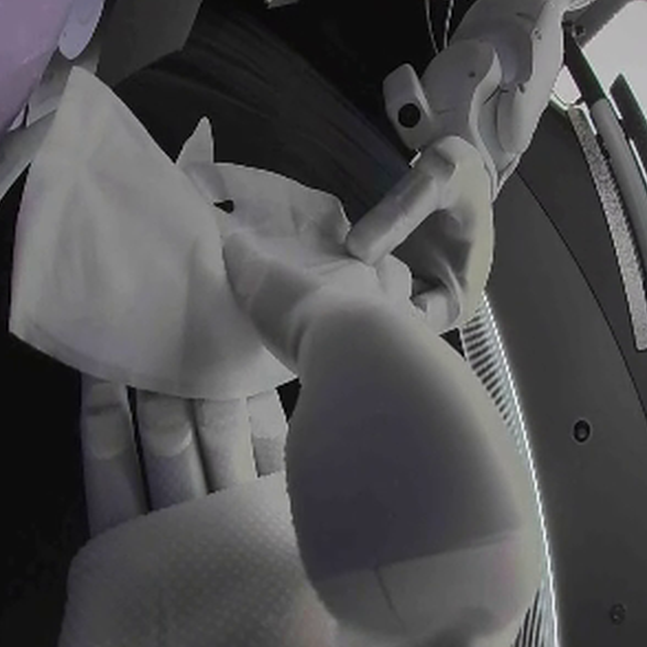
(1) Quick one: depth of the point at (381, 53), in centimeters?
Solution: ~208.3cm.
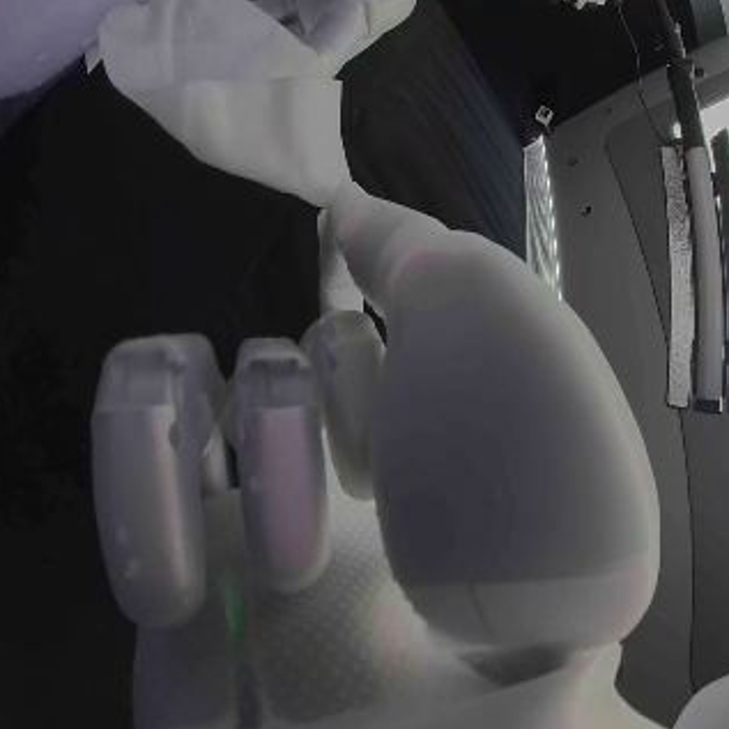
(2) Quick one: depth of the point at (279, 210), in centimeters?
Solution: ~69.7cm.
